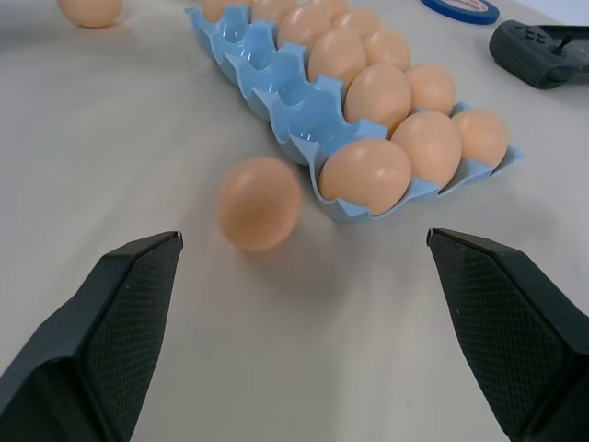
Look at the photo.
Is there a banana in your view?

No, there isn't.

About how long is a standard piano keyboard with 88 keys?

About 1.2 metres.

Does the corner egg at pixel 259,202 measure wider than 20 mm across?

Yep.

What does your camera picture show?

It shows brown eggs on a pale surface, most of them sitting in a light blue tray, with two dark gripper fingers in the foreground.

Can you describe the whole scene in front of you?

A light blue egg tray holding many brown eggs sits on a pale surface, with some of its cups empty. One egg is outside the tray near the middle of the view, and another is at the upper left. Two dark gripper fingers reach in from the sides, and a blue round object and a dark device are partly visible at the upper right.

